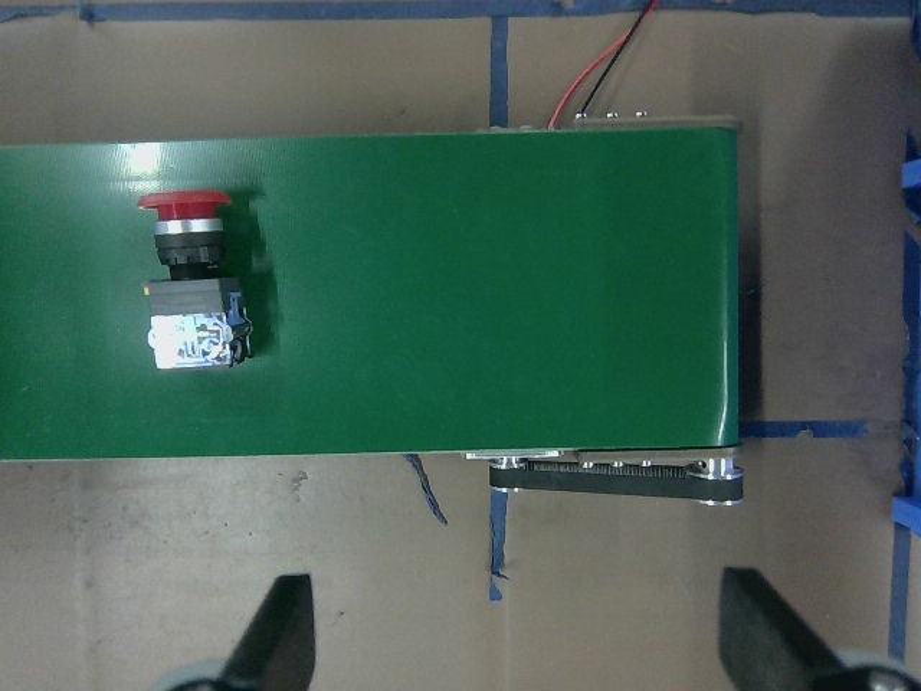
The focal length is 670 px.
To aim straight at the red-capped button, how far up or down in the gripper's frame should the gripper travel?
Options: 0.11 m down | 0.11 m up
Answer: 0.11 m up
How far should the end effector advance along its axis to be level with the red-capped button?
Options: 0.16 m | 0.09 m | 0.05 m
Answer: 0.16 m
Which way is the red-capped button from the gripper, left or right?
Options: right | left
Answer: left
